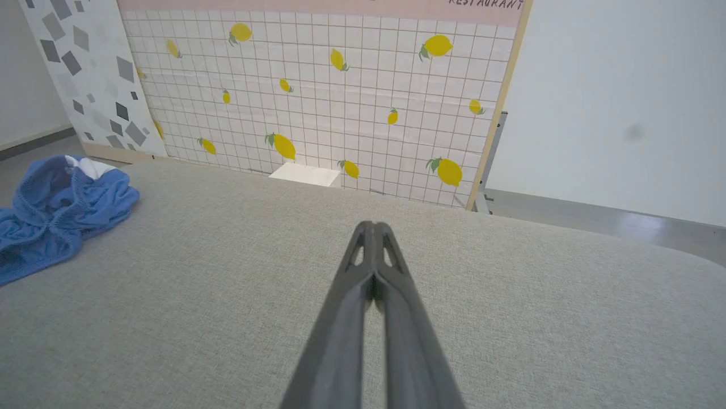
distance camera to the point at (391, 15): 71.5 cm
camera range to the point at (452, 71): 74.0 cm
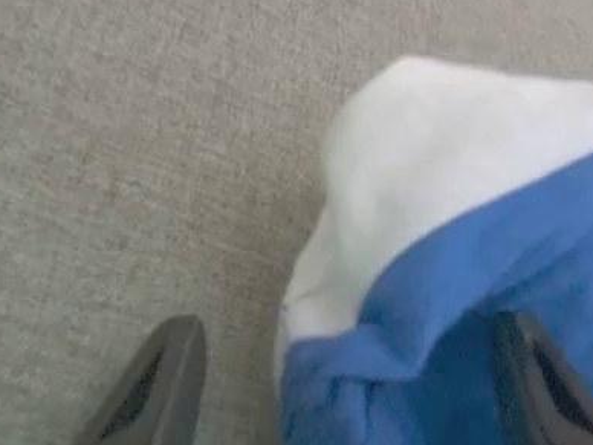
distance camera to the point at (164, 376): 9.3 cm
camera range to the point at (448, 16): 19.6 cm
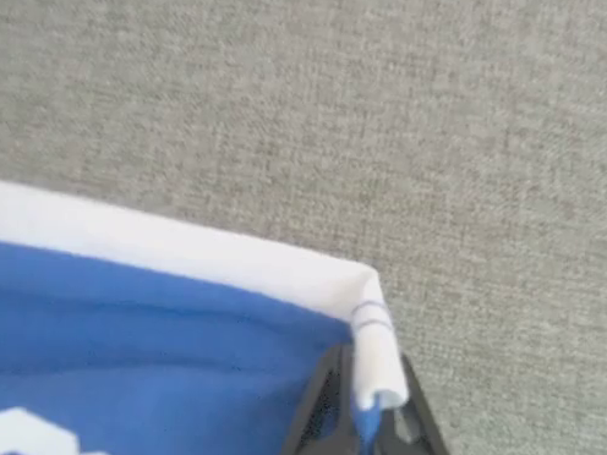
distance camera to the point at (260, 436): 9.7 cm
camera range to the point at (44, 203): 10.6 cm
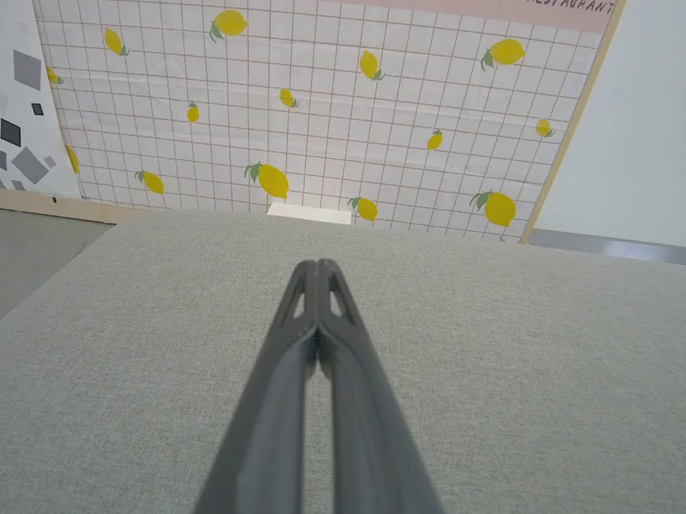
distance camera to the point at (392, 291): 33.3 cm
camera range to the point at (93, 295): 29.1 cm
